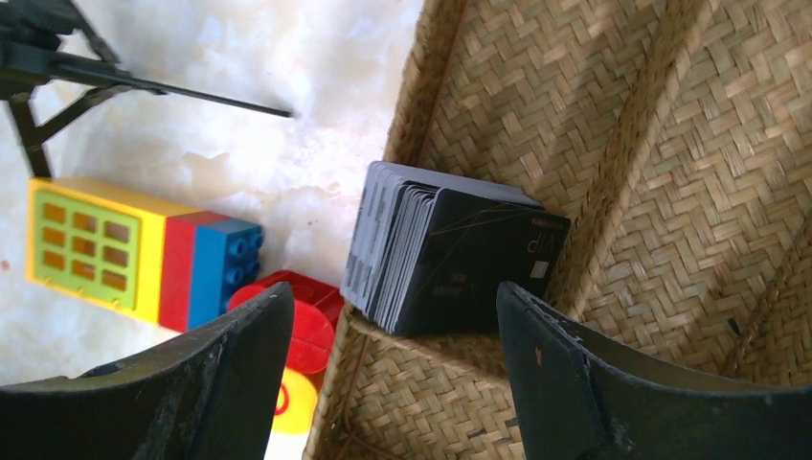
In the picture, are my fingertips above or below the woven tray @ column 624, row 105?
below

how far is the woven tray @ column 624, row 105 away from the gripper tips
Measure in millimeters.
131 millimeters

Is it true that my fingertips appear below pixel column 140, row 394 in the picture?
no

